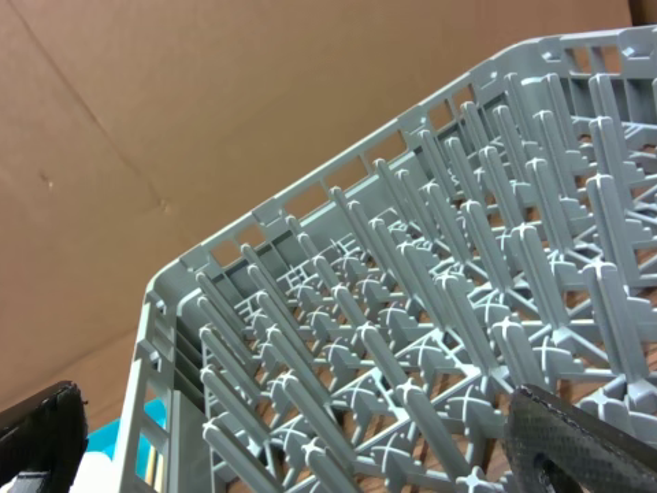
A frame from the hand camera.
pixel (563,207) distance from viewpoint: 14 inches
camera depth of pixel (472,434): 10 inches
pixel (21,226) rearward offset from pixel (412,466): 12 inches
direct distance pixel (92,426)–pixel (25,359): 10 inches
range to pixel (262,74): 21 inches
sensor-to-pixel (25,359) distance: 25 inches
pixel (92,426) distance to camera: 19 inches
